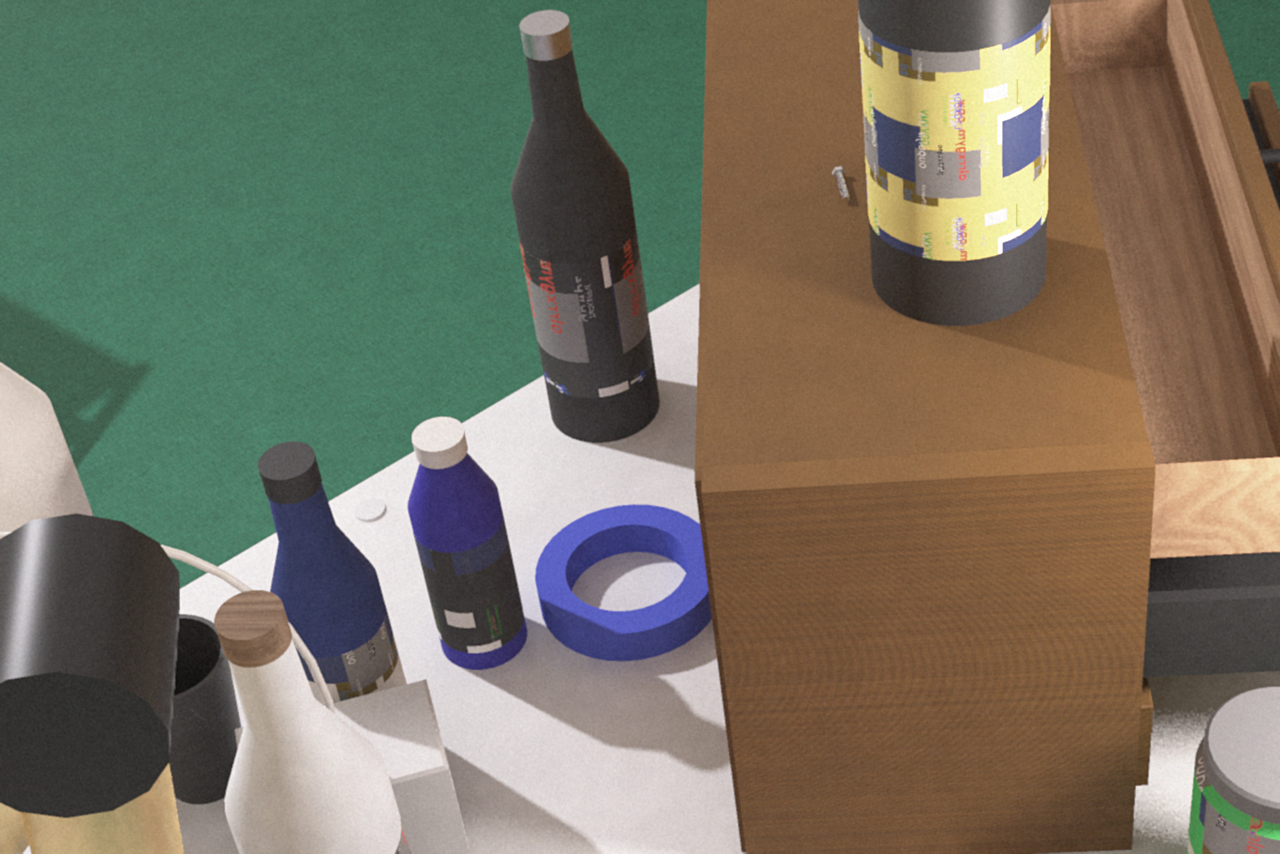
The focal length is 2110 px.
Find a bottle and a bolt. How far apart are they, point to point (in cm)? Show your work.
Bottle: at (580, 252), depth ≈ 132.7 cm
Bolt: at (841, 182), depth ≈ 114.1 cm
Gap in the image plane ≈ 14.8 cm
Depth gap = 132.7 - 114.1 = 18.6 cm
Straight-line distance = √(gap in the image plane² + depth gap²) = √(14.8² + 18.6²) = 23.8 cm
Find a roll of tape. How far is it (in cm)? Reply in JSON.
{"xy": [628, 626], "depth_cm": 126.0}
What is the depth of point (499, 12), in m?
3.53
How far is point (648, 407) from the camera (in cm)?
143.0
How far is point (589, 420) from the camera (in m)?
1.42
